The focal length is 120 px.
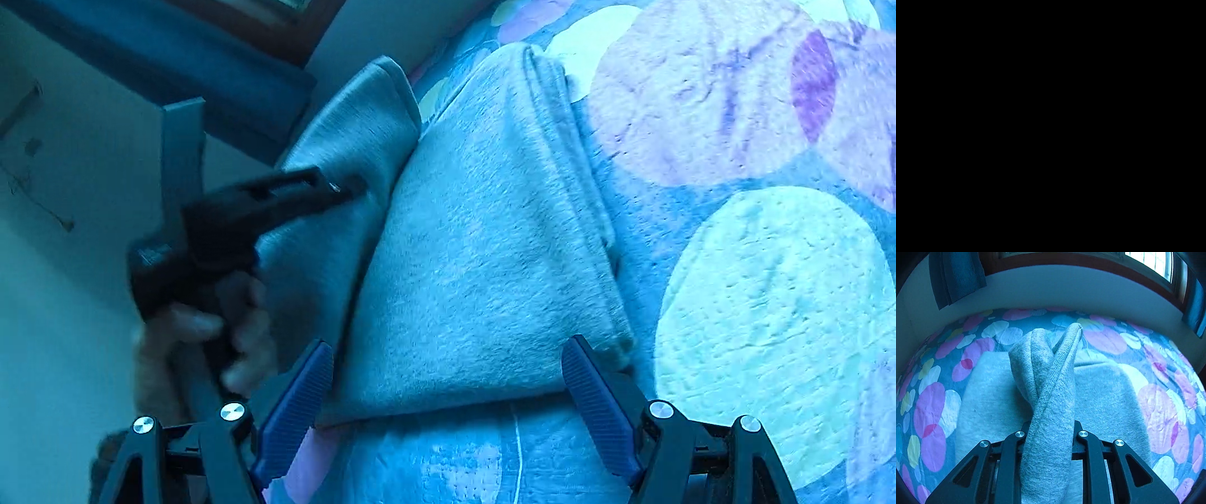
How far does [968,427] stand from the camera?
0.128m

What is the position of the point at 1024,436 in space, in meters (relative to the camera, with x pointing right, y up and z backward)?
(-0.020, -0.039, -0.076)

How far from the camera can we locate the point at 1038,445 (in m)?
0.061

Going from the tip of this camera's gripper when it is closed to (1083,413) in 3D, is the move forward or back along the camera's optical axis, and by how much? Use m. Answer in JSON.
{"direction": "forward", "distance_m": 0.049}

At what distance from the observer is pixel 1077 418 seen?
176 mm

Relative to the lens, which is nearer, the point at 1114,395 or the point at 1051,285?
the point at 1114,395

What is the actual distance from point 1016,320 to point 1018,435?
1.368 ft

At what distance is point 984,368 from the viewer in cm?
18.9

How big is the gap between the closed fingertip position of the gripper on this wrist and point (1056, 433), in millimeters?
65

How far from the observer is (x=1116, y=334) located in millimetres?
352

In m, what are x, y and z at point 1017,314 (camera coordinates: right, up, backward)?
(-0.139, 0.277, -0.417)

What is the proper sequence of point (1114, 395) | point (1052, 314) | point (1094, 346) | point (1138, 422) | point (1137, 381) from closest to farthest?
point (1138, 422), point (1114, 395), point (1137, 381), point (1094, 346), point (1052, 314)

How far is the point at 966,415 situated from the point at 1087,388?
0.671 ft

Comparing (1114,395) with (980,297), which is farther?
(980,297)

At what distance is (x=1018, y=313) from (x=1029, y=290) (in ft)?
0.410

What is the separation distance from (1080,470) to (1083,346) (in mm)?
282

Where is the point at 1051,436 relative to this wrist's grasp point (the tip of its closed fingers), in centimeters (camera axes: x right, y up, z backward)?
(0.0, 0.2, 6.6)

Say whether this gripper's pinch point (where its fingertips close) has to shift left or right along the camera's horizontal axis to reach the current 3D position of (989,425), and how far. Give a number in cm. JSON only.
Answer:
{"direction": "left", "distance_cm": 8.3}

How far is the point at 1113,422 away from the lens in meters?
0.165

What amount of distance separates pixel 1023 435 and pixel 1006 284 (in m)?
0.573

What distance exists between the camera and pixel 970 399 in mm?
154

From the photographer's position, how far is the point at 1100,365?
0.715 feet

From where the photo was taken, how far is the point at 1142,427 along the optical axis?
14.0 centimetres

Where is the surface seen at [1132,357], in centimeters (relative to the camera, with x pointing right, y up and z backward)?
(24.4, 7.3, -28.8)

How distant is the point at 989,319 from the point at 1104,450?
1.794ft

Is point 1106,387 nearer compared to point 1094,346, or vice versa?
point 1106,387

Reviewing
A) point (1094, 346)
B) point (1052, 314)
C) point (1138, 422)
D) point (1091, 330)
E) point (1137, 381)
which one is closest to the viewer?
point (1138, 422)
